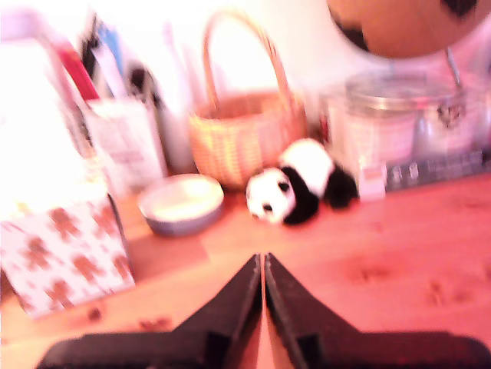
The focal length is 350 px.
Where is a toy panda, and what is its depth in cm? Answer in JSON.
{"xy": [285, 194], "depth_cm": 46.8}
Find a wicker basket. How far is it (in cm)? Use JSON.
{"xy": [241, 134], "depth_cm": 50.9}
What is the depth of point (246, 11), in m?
0.607
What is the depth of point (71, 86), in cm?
53.0
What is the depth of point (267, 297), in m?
0.115
